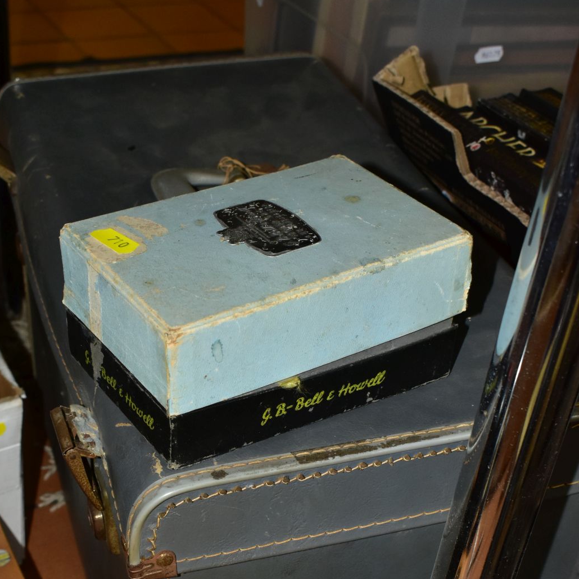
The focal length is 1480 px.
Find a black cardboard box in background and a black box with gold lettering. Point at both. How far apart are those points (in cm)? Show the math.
Black cardboard box in background: at (443, 148), depth ~ 104.4 cm
Black box with gold lettering: at (270, 399), depth ~ 78.4 cm
Gap in the image plane ~ 22.9 cm
Depth gap = 104.4 - 78.4 = 26.0 cm
Total distance = sqrt(gap in the image plane**2 + depth gap**2) = sqrt(22.9**2 + 26.0**2) = 34.6 cm
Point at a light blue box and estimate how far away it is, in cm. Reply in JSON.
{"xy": [252, 293], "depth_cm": 75.4}
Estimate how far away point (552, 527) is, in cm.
88.4
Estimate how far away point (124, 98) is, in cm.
110.9
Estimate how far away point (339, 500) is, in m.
0.816
